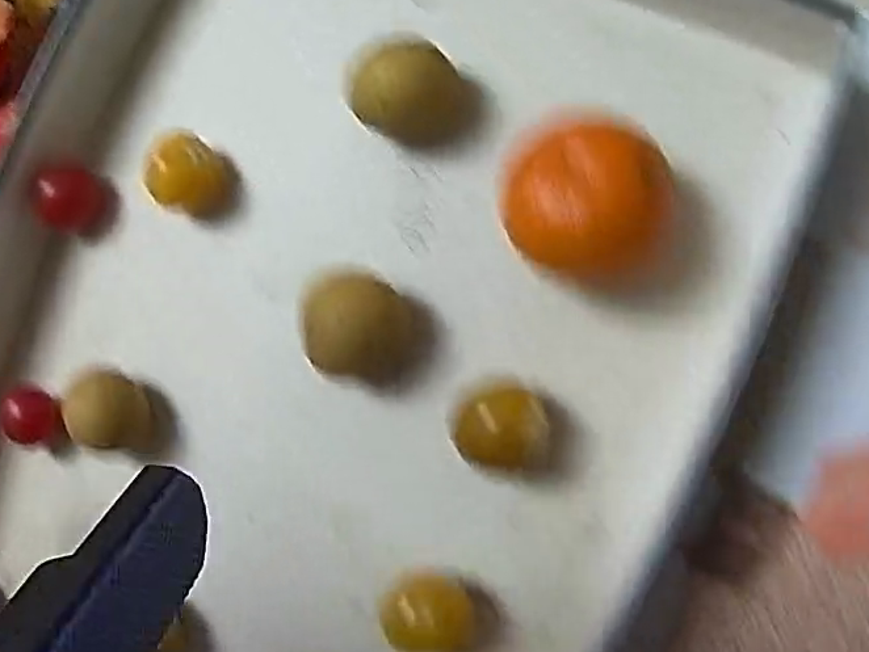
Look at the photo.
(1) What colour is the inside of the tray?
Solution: Off-white
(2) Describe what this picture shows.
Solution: A dark gripper finger reaches over a pale, shallow tray holding an orange fruit and several smaller round red, yellow and brownish-green items.
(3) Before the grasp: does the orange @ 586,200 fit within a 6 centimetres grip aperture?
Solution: yes
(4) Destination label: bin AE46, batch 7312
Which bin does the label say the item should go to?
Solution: AE46
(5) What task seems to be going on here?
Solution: Picking or sorting small round items
